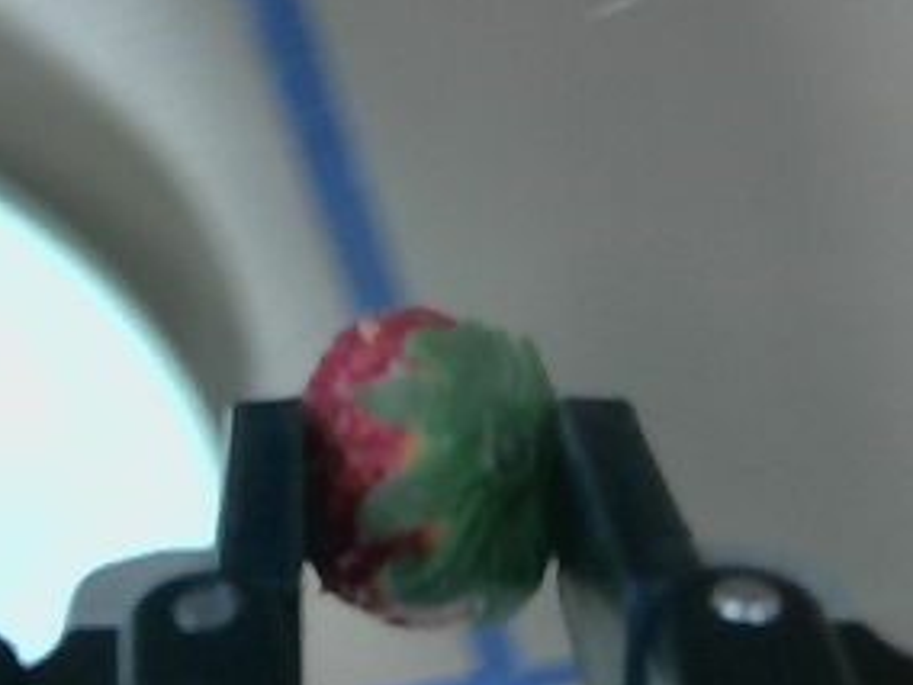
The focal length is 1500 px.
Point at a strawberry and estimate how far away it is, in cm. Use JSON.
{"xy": [425, 406], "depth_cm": 14.6}
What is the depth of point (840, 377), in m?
0.27
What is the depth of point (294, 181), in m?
0.24
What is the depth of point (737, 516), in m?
0.29
